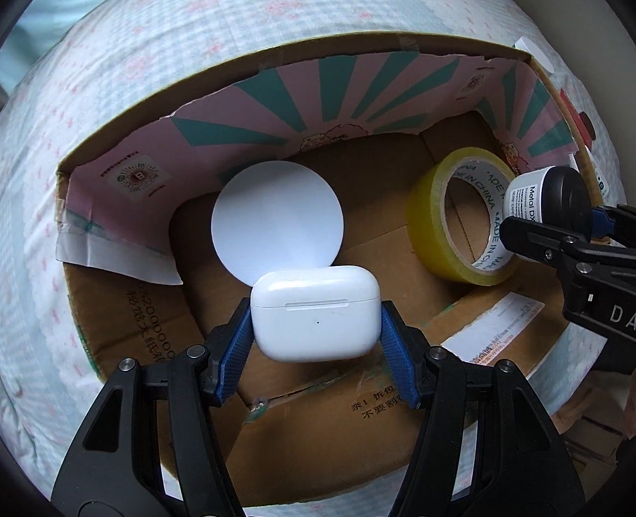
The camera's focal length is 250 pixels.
Tell me how far into the scene the spot at x=439, y=107 sits, measured from the camera. -> About 0.137 m
How far away does the spot at x=396, y=336 sit from the point where this was shot? -> About 0.089 m
What depth would a depth sensor at the camera report for the spot at x=327, y=43? -> About 0.072 m
So how far away from us is the spot at x=187, y=288 in this picture? -> About 0.153 m
What distance separates the spot at x=302, y=364 from the camera? -> About 0.163 m
is the spot at x=484, y=195 closer than 0.3 m to the camera
Write 1 for yes and 0 for no. -> 1
For this image, determine the depth of the spot at x=345, y=212. -> About 0.167 m
